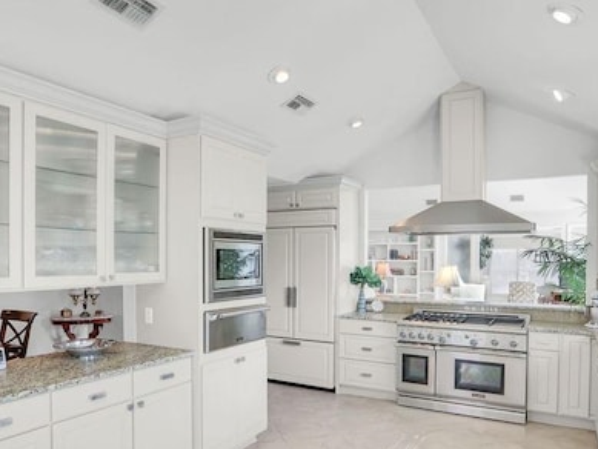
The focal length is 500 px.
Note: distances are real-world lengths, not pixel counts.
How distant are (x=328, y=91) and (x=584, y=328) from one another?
3093 millimetres

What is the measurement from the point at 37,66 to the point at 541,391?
4632 mm

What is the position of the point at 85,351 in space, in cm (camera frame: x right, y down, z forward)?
(-128, 76, 285)

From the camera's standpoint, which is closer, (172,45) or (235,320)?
(172,45)

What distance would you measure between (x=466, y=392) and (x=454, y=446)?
841 millimetres

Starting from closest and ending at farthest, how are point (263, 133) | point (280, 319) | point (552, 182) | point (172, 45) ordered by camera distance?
point (172, 45), point (263, 133), point (280, 319), point (552, 182)

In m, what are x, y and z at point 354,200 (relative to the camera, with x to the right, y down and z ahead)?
(0.63, -0.27, 5.89)

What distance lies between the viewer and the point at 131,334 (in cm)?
358

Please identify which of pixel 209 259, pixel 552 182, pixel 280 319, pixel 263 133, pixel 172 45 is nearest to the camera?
pixel 172 45

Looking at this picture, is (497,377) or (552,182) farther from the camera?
(552,182)

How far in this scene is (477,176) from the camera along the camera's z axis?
5.16 metres

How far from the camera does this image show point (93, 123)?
2980 millimetres

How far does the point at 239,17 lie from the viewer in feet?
9.35

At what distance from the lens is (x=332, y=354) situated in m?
5.39

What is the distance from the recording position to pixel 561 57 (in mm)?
3387

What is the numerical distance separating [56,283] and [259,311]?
163 cm

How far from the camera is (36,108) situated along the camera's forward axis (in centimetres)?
264

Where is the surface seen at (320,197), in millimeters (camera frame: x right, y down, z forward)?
(220, -291, 5532)

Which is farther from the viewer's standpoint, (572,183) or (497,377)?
(572,183)

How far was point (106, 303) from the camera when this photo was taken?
513 centimetres

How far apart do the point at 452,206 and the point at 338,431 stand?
244 cm

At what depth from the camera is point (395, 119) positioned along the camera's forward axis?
522 centimetres

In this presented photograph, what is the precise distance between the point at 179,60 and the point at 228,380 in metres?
2.22
